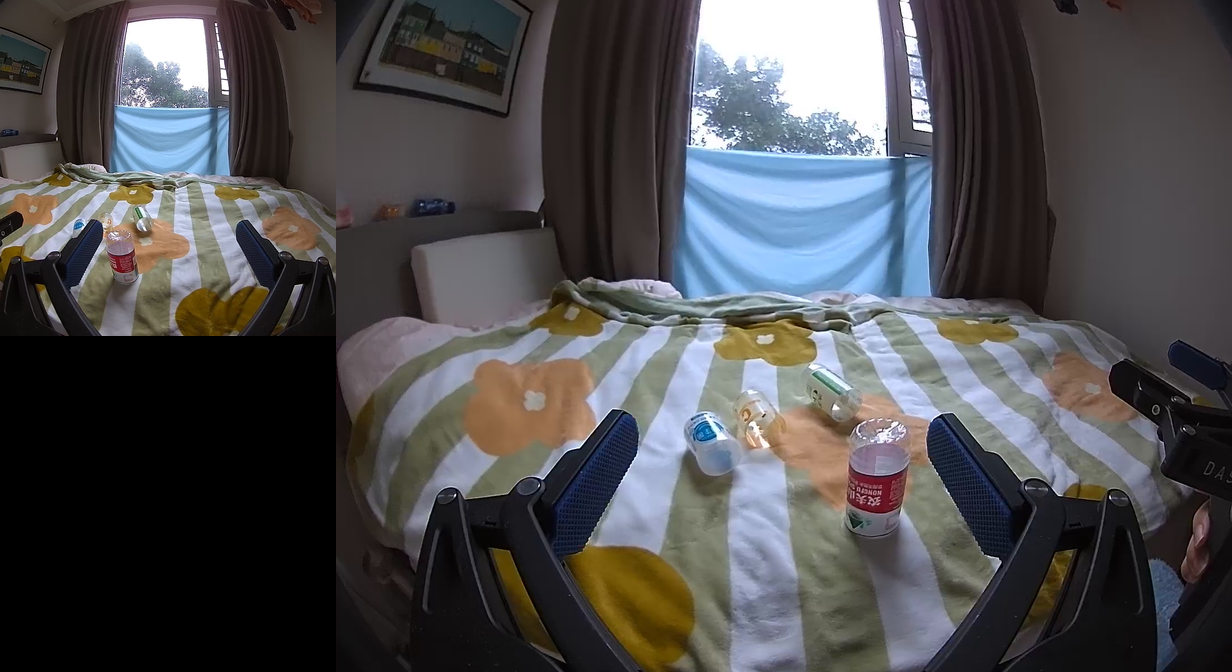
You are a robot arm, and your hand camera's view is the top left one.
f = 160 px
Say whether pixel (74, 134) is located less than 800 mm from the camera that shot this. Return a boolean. false
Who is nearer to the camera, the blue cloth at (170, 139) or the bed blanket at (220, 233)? the bed blanket
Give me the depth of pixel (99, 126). approx. 1218 mm
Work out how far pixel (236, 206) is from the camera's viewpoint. approx. 648 mm
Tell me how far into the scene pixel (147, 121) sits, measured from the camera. approx. 1372 mm
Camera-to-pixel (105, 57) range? approx. 1074 mm
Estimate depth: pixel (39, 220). approx. 462 mm
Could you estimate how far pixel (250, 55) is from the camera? approx. 991 mm
